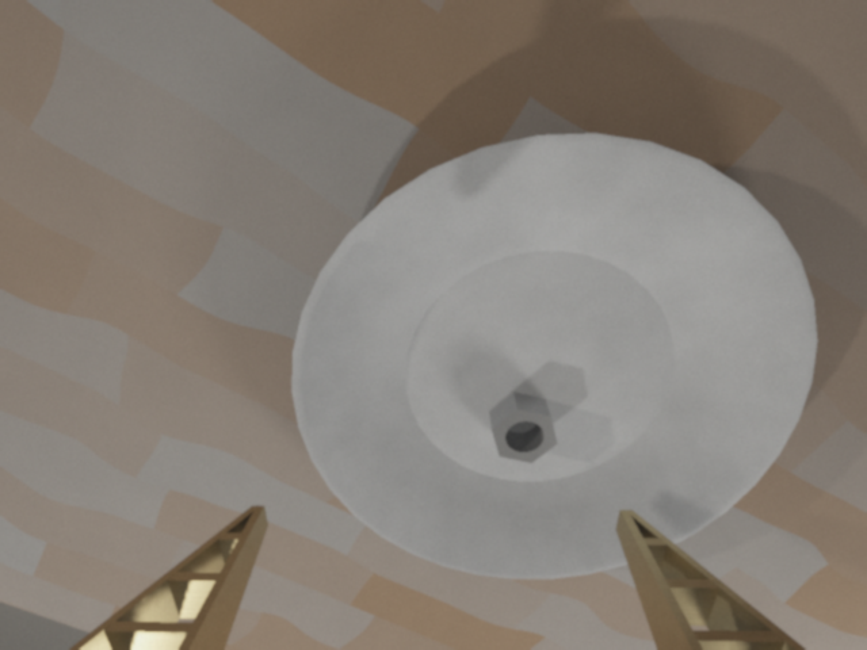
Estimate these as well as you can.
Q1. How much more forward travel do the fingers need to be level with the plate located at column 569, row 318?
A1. 7.6 cm

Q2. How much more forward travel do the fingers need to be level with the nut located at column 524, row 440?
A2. 7.1 cm

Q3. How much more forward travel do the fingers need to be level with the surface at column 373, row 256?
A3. 6.1 cm

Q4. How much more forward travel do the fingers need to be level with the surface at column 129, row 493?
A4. 8.2 cm

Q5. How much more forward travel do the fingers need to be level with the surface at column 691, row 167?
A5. 5.6 cm

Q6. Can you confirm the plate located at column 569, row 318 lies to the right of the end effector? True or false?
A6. true

